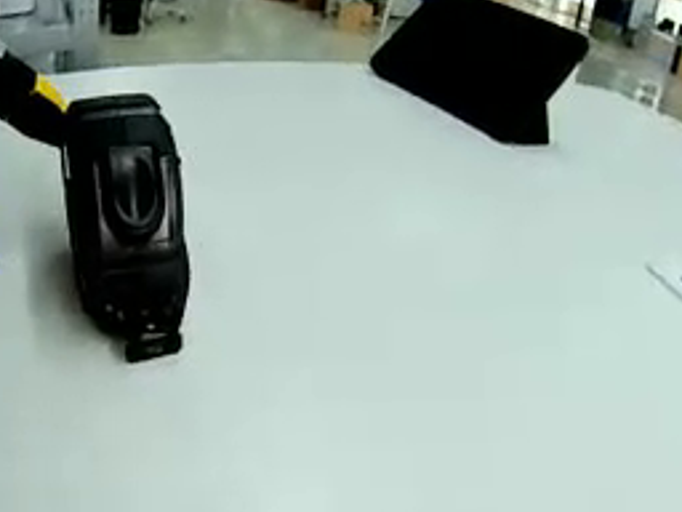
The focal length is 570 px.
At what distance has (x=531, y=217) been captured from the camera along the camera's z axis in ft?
1.251

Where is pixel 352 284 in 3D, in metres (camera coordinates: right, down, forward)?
(0.006, 0.014, 0.280)

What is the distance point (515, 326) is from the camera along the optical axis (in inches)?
10.55

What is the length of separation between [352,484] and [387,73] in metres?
0.548

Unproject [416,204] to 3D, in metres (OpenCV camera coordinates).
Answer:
(0.051, -0.034, 0.370)

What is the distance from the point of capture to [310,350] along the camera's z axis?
235 mm

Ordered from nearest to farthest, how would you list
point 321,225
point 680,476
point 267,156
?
point 680,476, point 321,225, point 267,156

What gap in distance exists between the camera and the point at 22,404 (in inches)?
7.17

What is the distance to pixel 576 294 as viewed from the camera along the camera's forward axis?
30.3 centimetres

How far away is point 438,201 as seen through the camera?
380mm

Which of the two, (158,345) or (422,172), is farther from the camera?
(422,172)

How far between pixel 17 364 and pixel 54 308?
40 mm

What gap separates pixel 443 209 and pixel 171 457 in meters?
0.250

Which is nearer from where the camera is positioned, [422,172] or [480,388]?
[480,388]

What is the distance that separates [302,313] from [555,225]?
0.701 ft

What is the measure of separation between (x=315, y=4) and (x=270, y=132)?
16.077 ft

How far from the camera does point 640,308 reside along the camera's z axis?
0.990ft

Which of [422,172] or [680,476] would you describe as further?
[422,172]

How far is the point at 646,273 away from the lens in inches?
13.35

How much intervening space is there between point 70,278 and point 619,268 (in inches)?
12.81

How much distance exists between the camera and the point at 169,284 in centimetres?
21.9

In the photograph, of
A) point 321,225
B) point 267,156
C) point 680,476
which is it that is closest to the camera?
point 680,476

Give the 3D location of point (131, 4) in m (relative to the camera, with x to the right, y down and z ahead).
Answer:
(-1.513, -1.944, 3.774)
